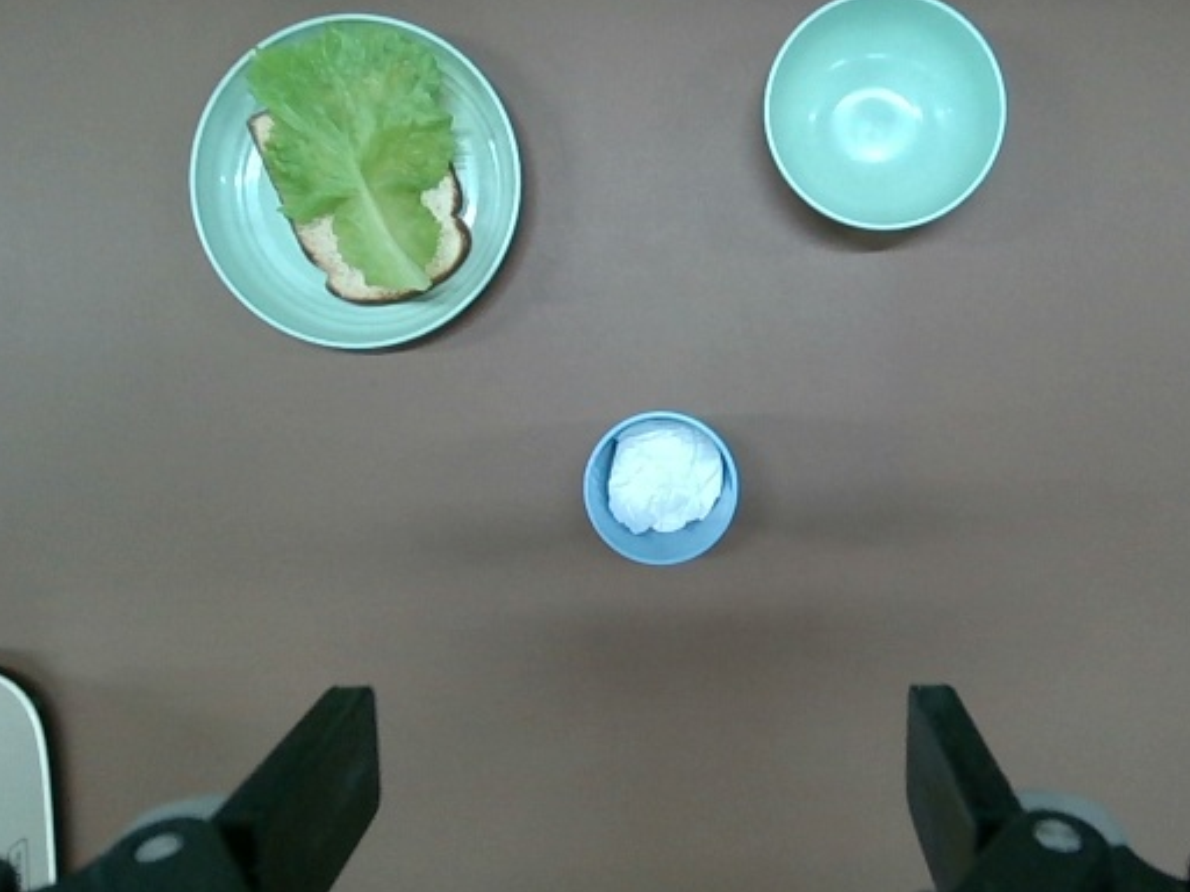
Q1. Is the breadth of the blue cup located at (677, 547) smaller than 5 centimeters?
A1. no

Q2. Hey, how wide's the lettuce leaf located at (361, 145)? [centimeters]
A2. 11 centimeters

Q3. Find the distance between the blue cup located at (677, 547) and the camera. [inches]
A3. 20 inches

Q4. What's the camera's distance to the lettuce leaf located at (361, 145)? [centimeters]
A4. 53 centimeters

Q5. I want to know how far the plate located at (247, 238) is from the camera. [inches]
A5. 22 inches

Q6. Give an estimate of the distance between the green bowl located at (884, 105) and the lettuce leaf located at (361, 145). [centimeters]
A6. 31 centimeters

